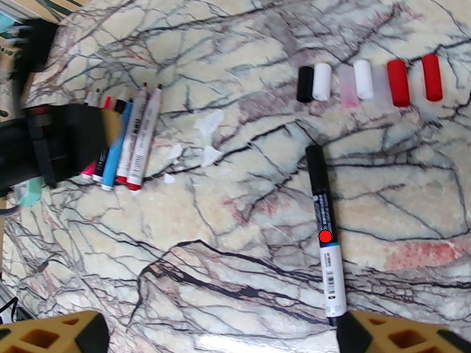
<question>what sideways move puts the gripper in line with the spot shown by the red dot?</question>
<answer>That's 0.072 m to the right.</answer>
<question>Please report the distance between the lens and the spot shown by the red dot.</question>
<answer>Estimated at 0.215 m.</answer>
